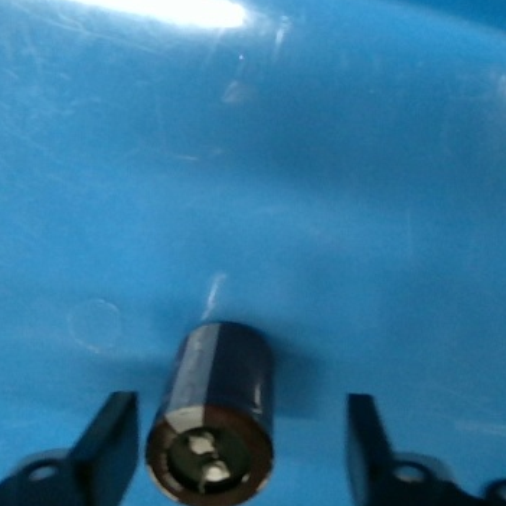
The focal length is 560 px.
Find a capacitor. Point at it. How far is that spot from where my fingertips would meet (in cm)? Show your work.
Where the fingertips would meet: pixel (240, 440), depth ≈ 16.4 cm
Capacitor: pixel (208, 446), depth ≈ 12.9 cm
Ahead = object depth - fingertip depth = 12.9 - 16.4 = -3.5 cm
Right of the fingertips ≈ -0.5 cm
Down from the fingertips ≈ -1.2 cm
Distance = √(ahead² + right² + down²) = √((-3.5)² + (-0.5)² + (-1.2)²) = 3.7 cm
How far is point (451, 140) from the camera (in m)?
0.148
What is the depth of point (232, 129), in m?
0.147
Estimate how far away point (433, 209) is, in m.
0.153
